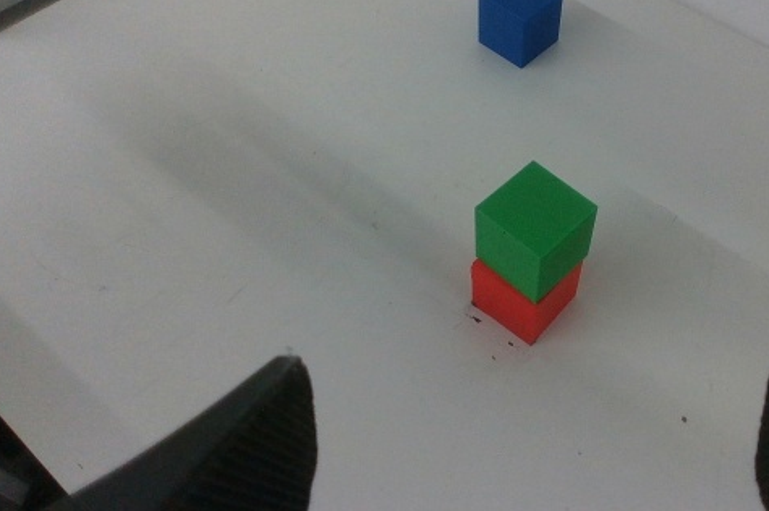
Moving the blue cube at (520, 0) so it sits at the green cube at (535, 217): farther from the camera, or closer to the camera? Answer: Closer
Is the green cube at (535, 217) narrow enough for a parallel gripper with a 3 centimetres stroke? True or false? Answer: False
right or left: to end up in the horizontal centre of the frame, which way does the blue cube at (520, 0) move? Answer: Left
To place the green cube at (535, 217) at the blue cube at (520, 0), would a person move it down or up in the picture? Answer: Up
